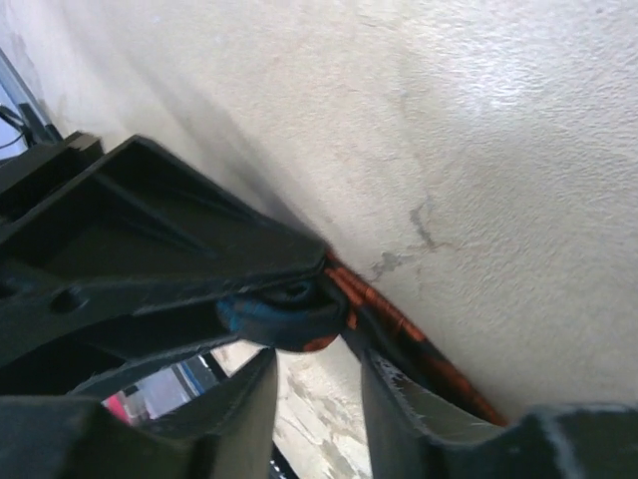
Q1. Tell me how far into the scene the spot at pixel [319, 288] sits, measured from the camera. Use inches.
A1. About 6.1 inches

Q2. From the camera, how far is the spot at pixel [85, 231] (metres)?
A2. About 0.139 metres

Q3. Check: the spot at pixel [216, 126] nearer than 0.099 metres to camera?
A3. No

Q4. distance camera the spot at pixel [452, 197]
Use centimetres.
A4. About 10.8 centimetres

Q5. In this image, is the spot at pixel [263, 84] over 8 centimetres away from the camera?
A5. Yes

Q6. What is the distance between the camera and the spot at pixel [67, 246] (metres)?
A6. About 0.135 metres

